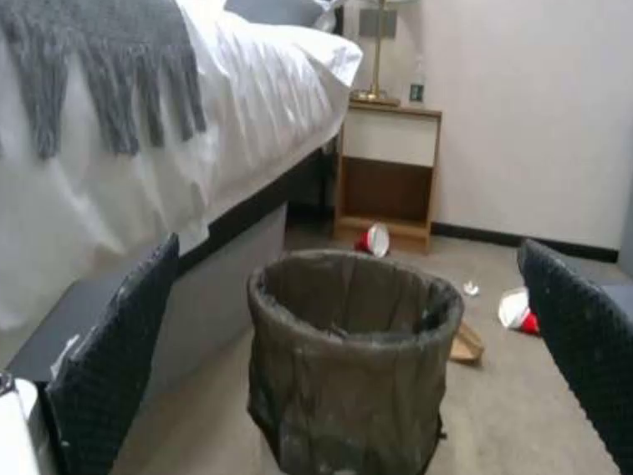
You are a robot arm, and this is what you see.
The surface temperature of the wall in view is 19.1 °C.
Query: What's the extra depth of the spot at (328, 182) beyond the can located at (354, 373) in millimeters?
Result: 1406 mm
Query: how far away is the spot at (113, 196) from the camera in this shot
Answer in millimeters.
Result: 434 mm
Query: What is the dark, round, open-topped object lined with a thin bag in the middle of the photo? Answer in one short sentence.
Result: It is a trash bin.
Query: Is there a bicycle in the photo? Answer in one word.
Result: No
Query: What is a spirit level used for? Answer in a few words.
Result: Checking if a surface is level
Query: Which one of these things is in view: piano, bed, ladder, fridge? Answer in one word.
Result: Bed
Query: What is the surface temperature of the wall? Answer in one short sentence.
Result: The wall's surface temperature is 19.1 °C.
